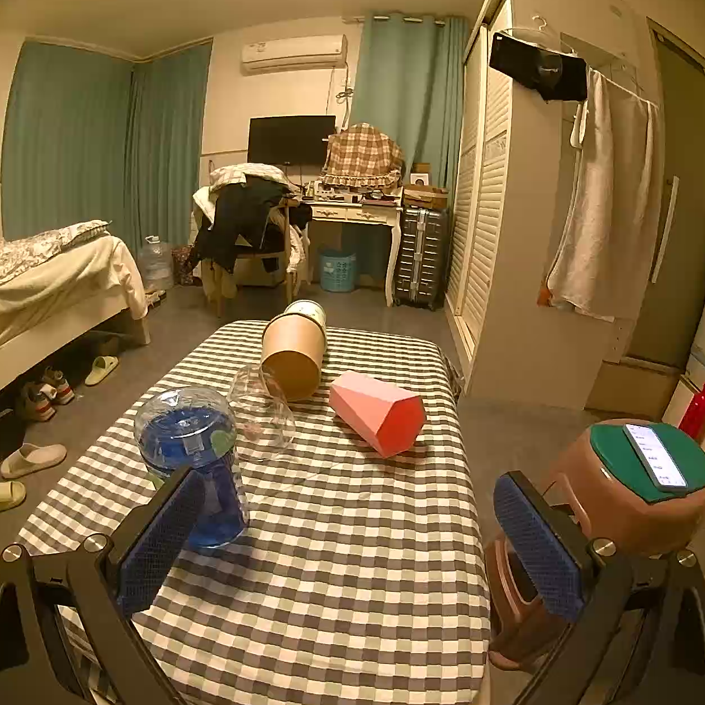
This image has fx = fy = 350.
Am I right that the pink faceted cup @ column 380, row 412 is wider than 1.7 inches?
(A) No
(B) Yes
Answer:
B
closest to cam between the checked table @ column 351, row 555 and the brown stool?
(A) the checked table
(B) the brown stool
Answer:
A
What is the length of the pink faceted cup @ column 380, row 412 at its widest or tallest, whichever is longer? I need it in inches. No need to be exact.
Answer:
4 inches.
Which has the lower depth value, the pink faceted cup @ column 380, row 412 or the tan paper cup @ column 293, row 353?
(A) the tan paper cup
(B) the pink faceted cup
Answer:
B
